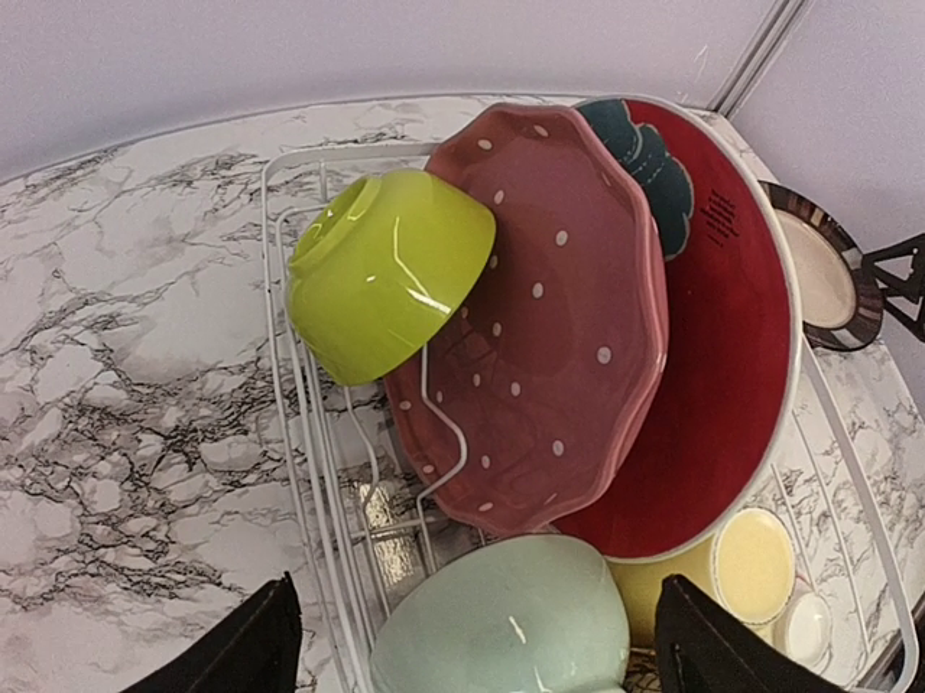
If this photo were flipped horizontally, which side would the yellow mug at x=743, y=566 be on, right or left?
left
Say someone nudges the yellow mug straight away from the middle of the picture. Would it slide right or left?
right
